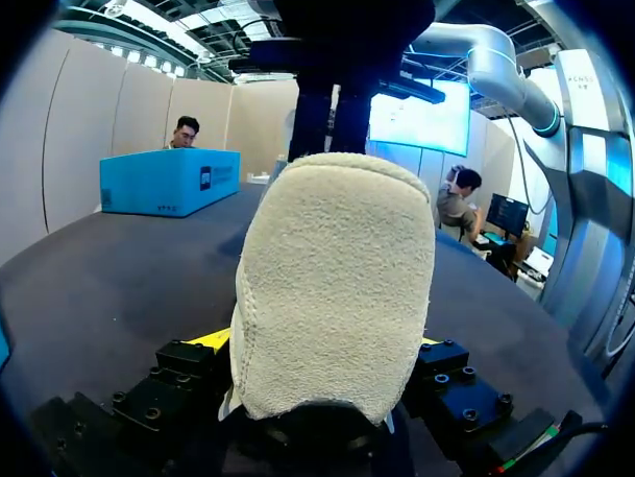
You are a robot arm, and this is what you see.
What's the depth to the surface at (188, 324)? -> 14.2 centimetres
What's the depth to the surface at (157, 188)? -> 36.2 centimetres
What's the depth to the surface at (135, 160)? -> 33.4 centimetres
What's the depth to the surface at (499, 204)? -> 187.8 centimetres
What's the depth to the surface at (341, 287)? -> 5.4 centimetres
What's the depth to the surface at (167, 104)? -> 167.2 centimetres
